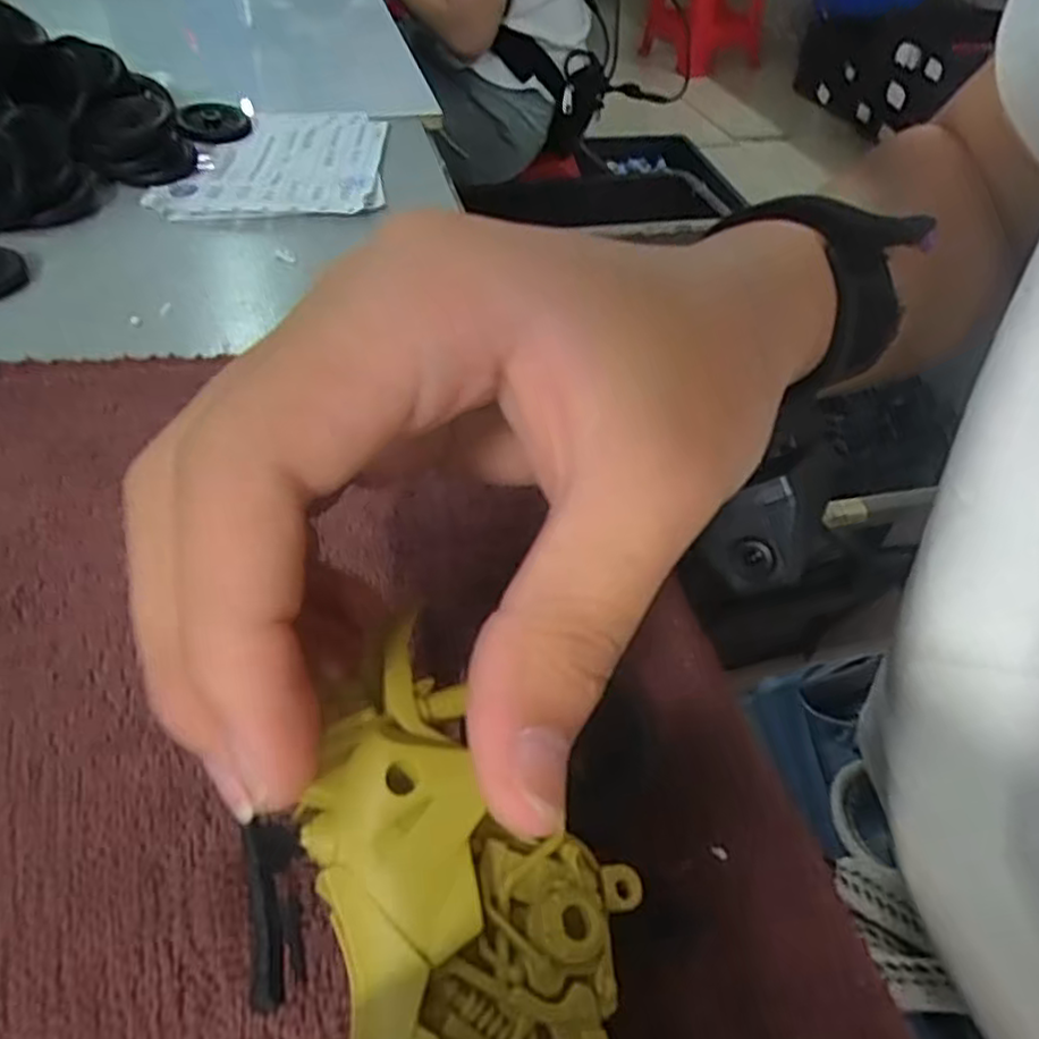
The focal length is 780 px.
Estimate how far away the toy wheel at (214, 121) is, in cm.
42.3
